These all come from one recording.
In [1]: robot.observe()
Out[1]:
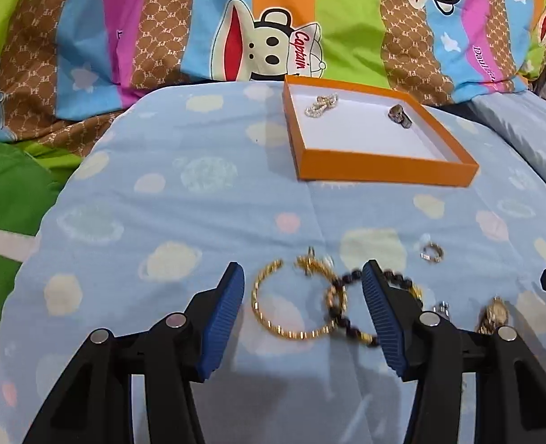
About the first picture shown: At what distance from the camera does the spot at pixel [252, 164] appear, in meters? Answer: About 0.258 m
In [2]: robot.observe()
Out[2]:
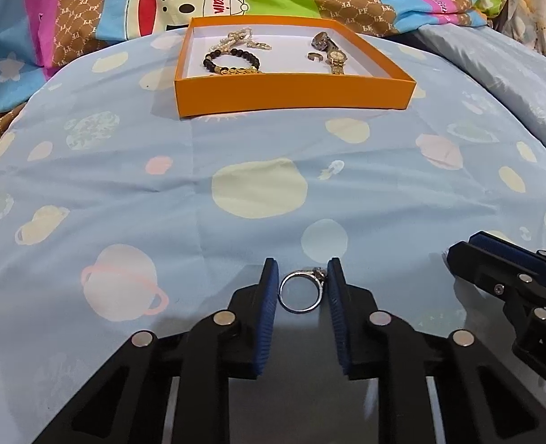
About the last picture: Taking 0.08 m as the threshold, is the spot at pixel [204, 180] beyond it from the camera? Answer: Yes
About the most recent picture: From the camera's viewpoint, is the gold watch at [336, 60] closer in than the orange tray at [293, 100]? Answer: No
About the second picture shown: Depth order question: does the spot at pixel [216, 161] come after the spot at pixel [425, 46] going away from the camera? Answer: No
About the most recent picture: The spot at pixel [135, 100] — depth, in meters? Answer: About 0.207 m
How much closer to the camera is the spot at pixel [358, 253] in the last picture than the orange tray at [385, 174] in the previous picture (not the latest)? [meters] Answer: 0.107 m
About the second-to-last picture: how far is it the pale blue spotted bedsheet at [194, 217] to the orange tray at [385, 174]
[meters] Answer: About 0.176 m
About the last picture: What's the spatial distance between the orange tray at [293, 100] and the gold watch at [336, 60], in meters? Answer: About 0.116 m
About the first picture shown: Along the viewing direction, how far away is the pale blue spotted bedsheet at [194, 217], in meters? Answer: About 0.209 m
